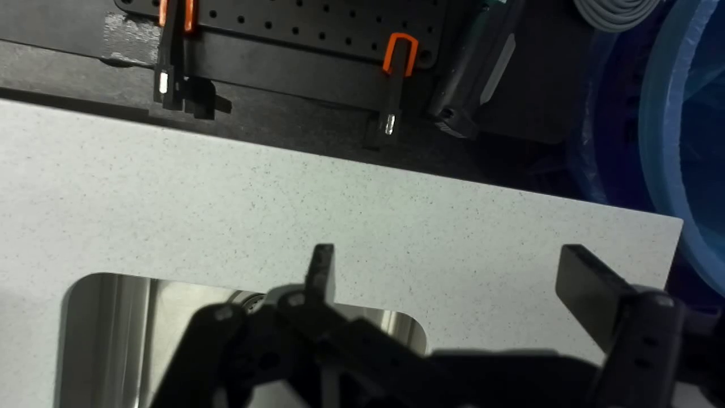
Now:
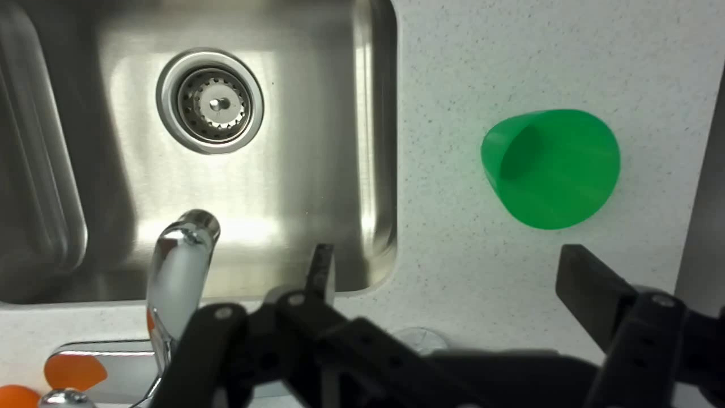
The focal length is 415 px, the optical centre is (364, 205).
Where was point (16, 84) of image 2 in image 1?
[123, 297]
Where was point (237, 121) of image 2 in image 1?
hidden
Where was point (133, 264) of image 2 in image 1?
out of view
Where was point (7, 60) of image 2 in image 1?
[123, 280]
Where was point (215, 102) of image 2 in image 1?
hidden
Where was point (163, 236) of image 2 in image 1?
out of view
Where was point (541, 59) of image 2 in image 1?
hidden
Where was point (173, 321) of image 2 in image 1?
out of view
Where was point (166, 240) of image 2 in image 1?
out of view
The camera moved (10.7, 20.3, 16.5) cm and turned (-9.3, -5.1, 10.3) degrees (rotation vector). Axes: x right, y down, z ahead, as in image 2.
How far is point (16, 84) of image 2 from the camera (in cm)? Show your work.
Same point in image 1: (123, 297)
Lens distortion: small
Without the rotation = (123, 297) rotated by (9.3, 5.1, -10.3) degrees = (189, 261)
Shift in y = 261 − 84 = 177 px
Pixels from centre = 261 − 205 = 56 px
Depth = (focal length × move down − pixels from centre × move ahead) ÷ shift = (415 × 20.3 − 56 × 16.5) ÷ 177 = (8424.5 − 924) ÷ 177 = 7500.5 ÷ 177 = 42.4 cm
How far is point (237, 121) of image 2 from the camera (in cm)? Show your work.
Same point in image 1: hidden, so can't triangulate
Depth ≈ 49.5 cm
